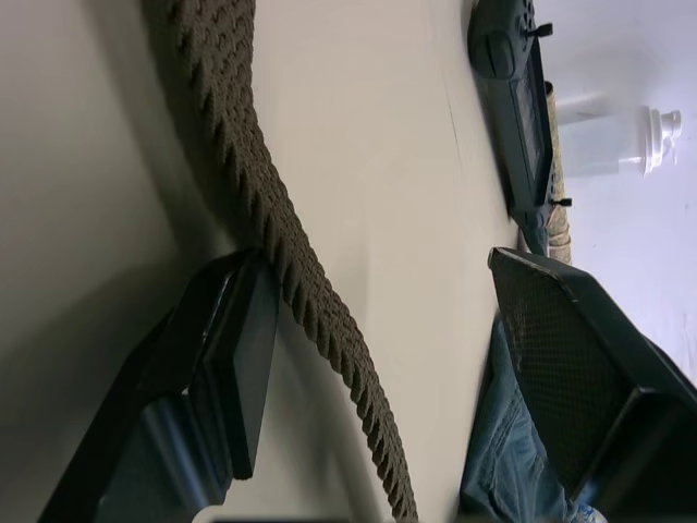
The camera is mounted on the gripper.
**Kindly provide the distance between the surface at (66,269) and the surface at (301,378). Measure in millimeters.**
63

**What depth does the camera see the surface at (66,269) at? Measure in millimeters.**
65

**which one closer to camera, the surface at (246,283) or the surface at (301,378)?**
surface at (246,283)

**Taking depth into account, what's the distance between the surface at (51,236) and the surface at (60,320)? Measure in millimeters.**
13

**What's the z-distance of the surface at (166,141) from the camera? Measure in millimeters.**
79

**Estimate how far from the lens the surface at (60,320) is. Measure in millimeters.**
64

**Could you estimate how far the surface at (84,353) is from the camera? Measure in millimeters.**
67

